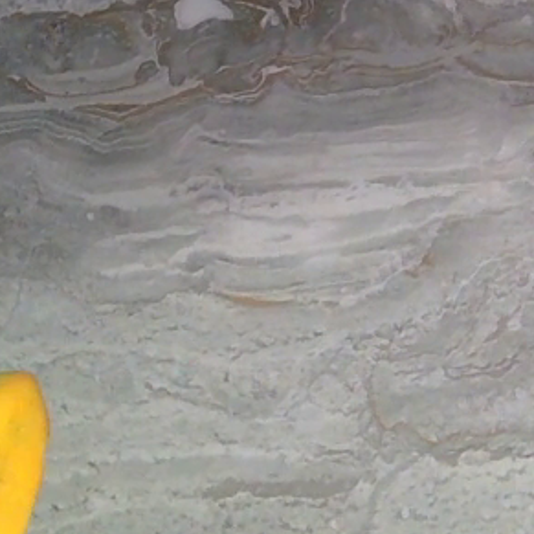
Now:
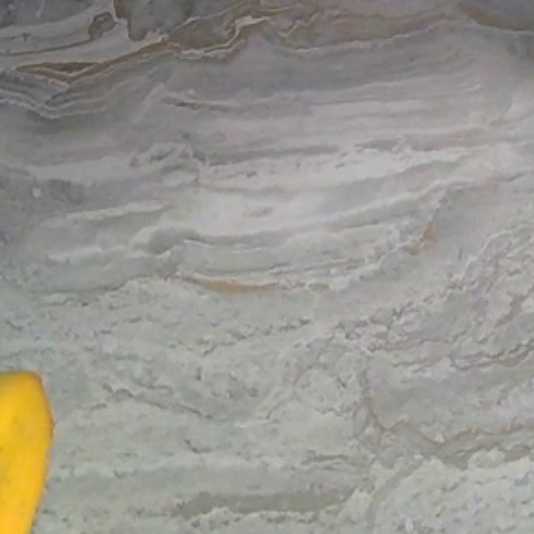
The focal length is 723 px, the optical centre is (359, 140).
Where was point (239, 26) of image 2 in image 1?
[265, 74]
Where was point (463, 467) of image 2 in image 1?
[453, 463]
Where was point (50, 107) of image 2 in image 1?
[102, 142]
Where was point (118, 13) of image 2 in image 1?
[160, 61]
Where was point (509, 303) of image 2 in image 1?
[496, 322]
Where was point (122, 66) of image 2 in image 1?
[163, 108]
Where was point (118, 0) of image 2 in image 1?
[160, 50]
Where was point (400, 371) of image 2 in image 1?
[400, 379]
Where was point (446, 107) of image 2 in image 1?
[444, 148]
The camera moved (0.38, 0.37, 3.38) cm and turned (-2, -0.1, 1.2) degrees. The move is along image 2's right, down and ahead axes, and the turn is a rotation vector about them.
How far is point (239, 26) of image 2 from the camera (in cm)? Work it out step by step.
Same point in image 1: (265, 74)
Lens distortion: small
Corrected for the turn = (265, 74) rotated by (2, 0.1, -1.2) degrees = (264, 50)
Parallax in x = 264 - 239 = 25 px
Pixels from centre = 264 - 359 = -95 px
Depth = (focal length × move right - pixels from centre × move ahead) / parallax = (723 × 0.38 - (-95) × 3.38) / 25 = (274.74 - (-321.1)) / 25 = 595.84 / 25 = 23.8 cm
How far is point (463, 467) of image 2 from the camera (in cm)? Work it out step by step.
Same point in image 1: (453, 463)
Lens distortion: small
Corrected for the turn = (453, 463) rotated by (2, 0.1, -1.2) degrees = (459, 431)
Parallax in y = 431 - 467 = -36 px
Pixels from centre = 431 - 140 = 291 px
Depth = (focal length × move down - pixels from centre × move ahead) / parallax = (723 × 0.37 - 291 × 3.38) / (-36) = (267.51 - 983.58) / (-36) = -716.07 / (-36) = 19.9 cm
